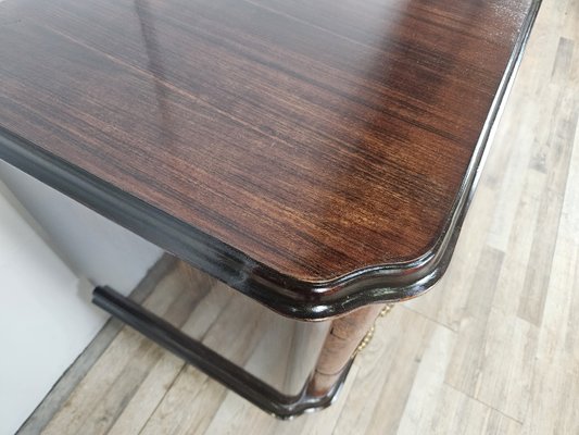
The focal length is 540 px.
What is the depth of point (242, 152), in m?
0.58
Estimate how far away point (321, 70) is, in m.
0.65
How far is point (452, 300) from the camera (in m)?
1.16
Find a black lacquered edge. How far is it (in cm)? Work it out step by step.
Pixel: (212, 359)
Opposite edges: (92, 296), (318, 409)
Apparent span = √((318 - 92)² + (409 - 296)²) = 253 px
Physical span ≈ 42.0 cm
Distance = focal length × physical span / apparent span = 540 × 42.0 / 253 = 89.6 cm
